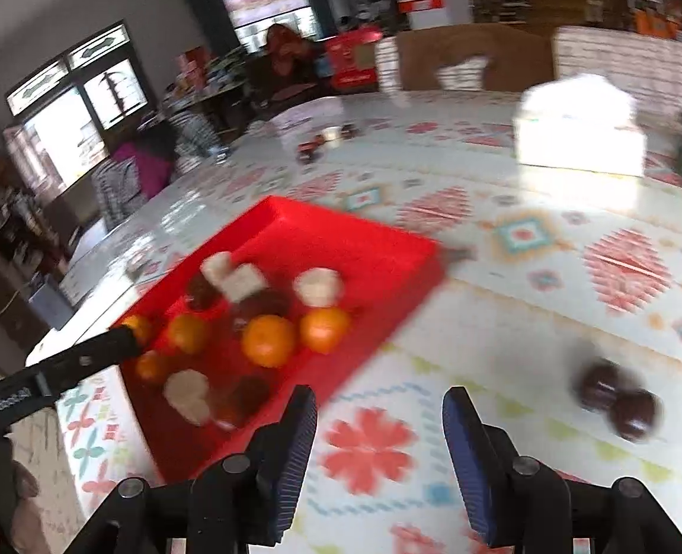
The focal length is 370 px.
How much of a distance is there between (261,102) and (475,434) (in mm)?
3717

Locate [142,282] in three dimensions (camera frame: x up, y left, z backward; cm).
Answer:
(-0.3, 27.0, -44.2)

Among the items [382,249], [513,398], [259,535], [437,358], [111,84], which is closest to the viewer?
[259,535]

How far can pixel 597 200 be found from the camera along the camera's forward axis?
27.4 centimetres

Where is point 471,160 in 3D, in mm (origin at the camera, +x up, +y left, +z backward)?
(141, -151, -396)

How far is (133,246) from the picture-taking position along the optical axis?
1.859ft

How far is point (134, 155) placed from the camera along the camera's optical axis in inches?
39.38

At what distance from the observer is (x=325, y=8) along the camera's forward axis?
5.240 metres

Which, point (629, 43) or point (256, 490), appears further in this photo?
point (629, 43)

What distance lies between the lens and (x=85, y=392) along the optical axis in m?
0.311

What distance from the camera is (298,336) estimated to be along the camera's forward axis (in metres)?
0.262

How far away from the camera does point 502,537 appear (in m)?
0.054

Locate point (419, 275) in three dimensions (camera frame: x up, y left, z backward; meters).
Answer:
(0.001, -0.052, -0.235)

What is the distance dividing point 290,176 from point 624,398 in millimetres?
494

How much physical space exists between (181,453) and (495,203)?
33.7cm

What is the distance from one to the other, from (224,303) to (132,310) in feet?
0.348

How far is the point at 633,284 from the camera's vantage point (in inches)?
7.73

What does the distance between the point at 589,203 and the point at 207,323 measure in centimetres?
35.4

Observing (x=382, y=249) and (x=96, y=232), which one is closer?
(x=382, y=249)

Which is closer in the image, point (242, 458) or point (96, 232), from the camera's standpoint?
point (242, 458)

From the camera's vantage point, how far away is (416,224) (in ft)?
1.075

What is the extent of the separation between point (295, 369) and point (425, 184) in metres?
0.247

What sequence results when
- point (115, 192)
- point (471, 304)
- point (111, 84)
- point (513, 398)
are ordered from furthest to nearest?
1. point (111, 84)
2. point (115, 192)
3. point (471, 304)
4. point (513, 398)
